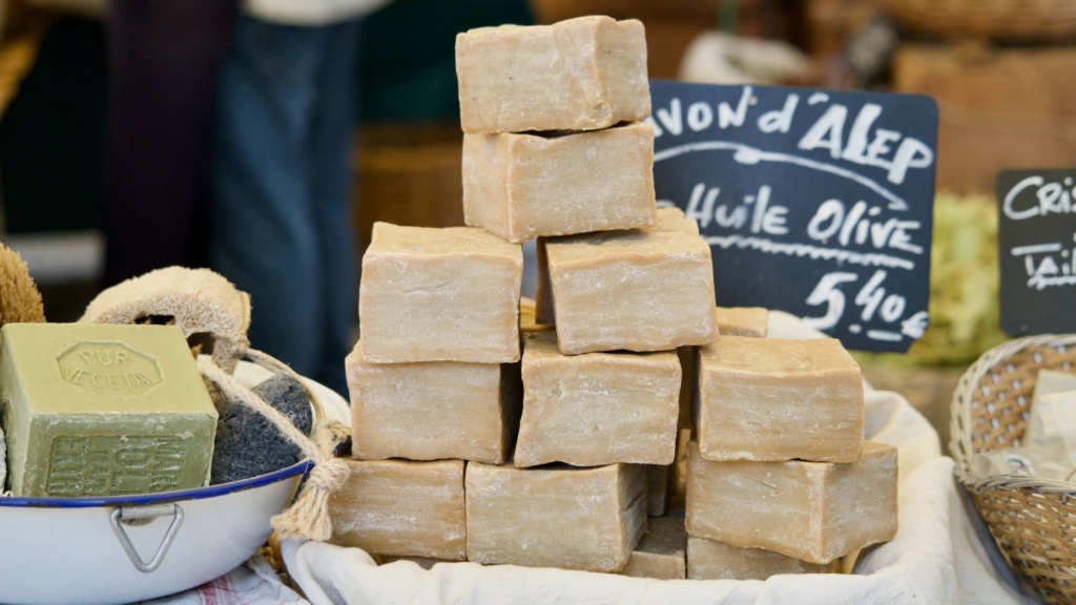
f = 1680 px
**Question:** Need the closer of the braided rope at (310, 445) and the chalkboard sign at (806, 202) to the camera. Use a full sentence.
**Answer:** Comparing the braided rope at (310, 445) and the chalkboard sign at (806, 202), the smaller distance from the camera belongs to the braided rope.

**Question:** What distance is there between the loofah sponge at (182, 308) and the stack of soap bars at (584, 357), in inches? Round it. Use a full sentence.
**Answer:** The estimated distance from the stack of soap bars at (584, 357) to the loofah sponge at (182, 308) is 8 inches.

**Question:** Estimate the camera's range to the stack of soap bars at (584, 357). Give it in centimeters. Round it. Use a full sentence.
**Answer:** From where the picture was taken, the stack of soap bars at (584, 357) is about 79 centimeters away.

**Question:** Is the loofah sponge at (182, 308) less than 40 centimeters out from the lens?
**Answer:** no

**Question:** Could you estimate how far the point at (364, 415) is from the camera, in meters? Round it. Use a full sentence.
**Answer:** Measured from the camera, the point at (364, 415) is 0.80 meters away.

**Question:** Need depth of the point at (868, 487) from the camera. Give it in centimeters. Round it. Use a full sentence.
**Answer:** The depth of the point at (868, 487) is 80 centimeters.

